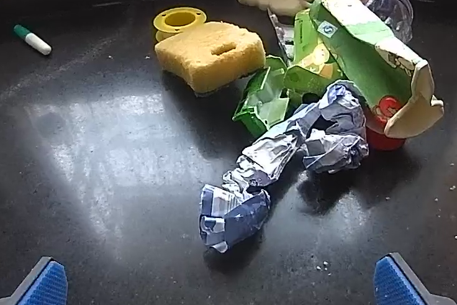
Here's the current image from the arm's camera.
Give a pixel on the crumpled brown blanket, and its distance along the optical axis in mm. I can't tell, because I don't see any crumpled brown blanket.
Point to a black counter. (29, 184)
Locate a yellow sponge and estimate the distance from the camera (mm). (209, 53), 287 millimeters
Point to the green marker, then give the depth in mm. (32, 39), 402 millimeters
